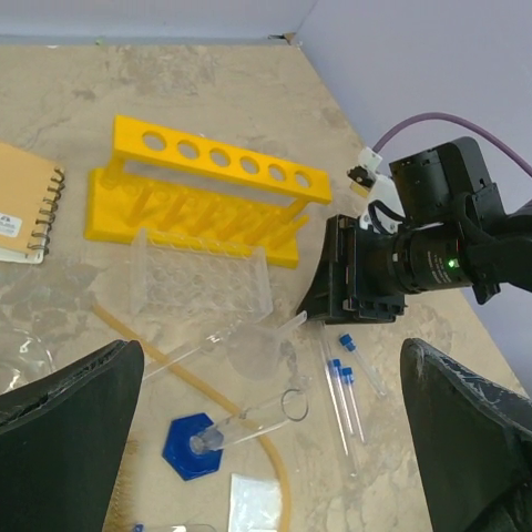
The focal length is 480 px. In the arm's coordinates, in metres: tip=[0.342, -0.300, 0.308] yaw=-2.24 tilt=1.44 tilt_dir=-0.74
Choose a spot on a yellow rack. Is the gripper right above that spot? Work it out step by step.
Yellow rack: pixel (197, 216)
Going straight down, the gripper lands at: (86, 488)
Offset right in the picture ≈ 0.048 m
Offset up in the picture ≈ 0.267 m
Picture right, in the arm's axes = (cos(yaw), sin(yaw)) = (cos(-2.24), sin(-2.24)) = (-0.620, -0.784)
Picture up, in the arm's axes = (-sin(yaw), cos(yaw)) = (0.784, -0.620)
Move = offset right × picture right + offset up × picture up = 0.048 × (-0.620, -0.784) + 0.267 × (0.784, -0.620) = (0.180, -0.203) m
Goal = tip + move = (0.342, -0.300) + (0.180, -0.203) = (0.522, -0.503) m
Distance to move = √(0.180² + (-0.203)²) = 0.271 m
Lined up (within 0.02 m)? 0.271 ≥ 0.02, so no
